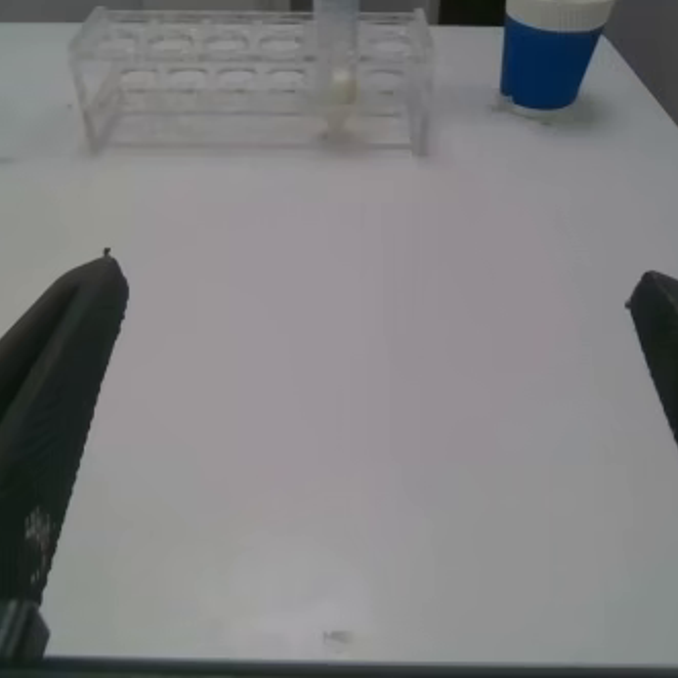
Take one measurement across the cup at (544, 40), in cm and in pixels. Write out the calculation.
Real size ≈ 6.3 cm
Edge pixels: (505, 38), (595, 43)
Size in the image = √((595 − 505)² + (43 − 38)²) = 90 px
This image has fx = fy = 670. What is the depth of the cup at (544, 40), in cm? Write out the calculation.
Depth = focal length × real size ÷ size in the image = 670 × 6.3 ÷ 90 = 46.9 cm
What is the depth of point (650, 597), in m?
0.24
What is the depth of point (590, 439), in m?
0.29
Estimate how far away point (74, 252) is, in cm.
38.8
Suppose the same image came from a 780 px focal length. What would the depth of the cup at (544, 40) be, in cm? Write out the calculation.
Depth = focal length × real size ÷ size in the image = 780 × 6.3 ÷ 90 = 54.6 cm
